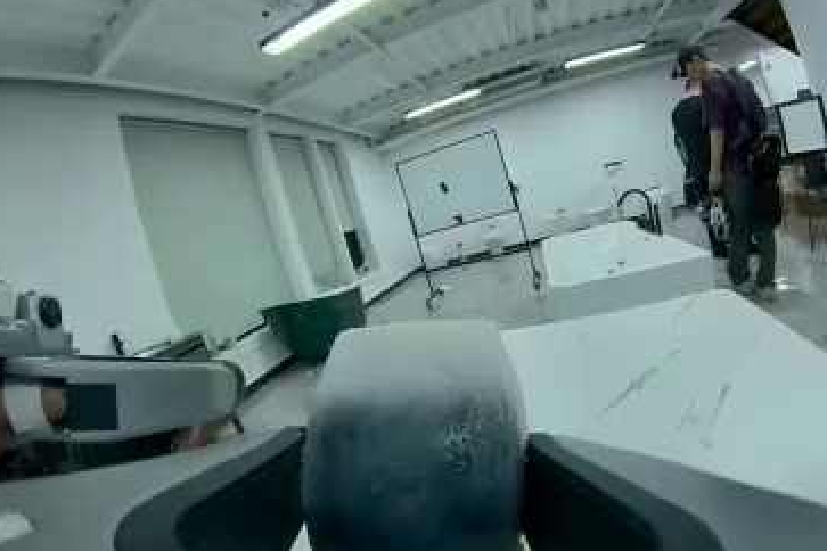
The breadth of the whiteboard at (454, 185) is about four feet.
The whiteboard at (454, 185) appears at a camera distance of twelve feet.
